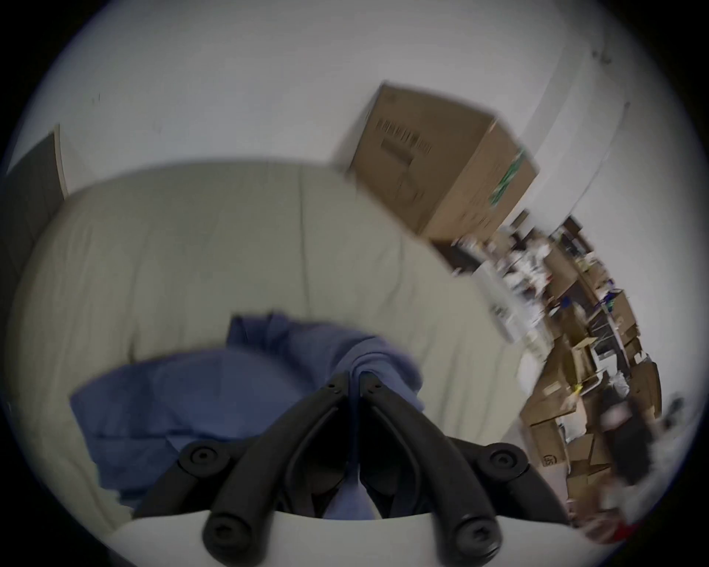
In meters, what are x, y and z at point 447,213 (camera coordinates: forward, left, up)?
(0.628, -0.305, 0.235)

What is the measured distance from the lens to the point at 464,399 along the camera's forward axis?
1.068 feet

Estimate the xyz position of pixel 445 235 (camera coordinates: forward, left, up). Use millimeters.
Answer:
(722, -337, 183)

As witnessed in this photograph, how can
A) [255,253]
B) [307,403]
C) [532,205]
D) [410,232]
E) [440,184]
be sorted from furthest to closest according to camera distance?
[532,205], [410,232], [440,184], [255,253], [307,403]

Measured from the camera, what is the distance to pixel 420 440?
5.3 cm

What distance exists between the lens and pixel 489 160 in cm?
48.1

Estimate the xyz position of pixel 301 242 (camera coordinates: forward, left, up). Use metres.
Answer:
(0.442, 0.117, 0.092)

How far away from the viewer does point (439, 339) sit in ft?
1.32

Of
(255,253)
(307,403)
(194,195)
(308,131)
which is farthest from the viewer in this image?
(308,131)

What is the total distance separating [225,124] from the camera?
0.56m

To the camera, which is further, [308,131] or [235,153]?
[308,131]

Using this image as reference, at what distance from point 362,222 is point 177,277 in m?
0.48

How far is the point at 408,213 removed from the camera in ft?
2.24

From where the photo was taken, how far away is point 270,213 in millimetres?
473

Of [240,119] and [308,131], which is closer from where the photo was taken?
[240,119]

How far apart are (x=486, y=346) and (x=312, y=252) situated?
18.62 inches

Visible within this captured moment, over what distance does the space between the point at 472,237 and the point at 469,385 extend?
0.61m

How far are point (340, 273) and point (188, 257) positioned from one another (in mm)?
303

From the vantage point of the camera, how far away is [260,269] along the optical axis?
1.172ft

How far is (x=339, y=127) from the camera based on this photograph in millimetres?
797

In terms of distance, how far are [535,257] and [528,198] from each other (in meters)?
1.74

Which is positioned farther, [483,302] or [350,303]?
[483,302]

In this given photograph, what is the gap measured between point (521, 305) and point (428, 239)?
1.265 feet
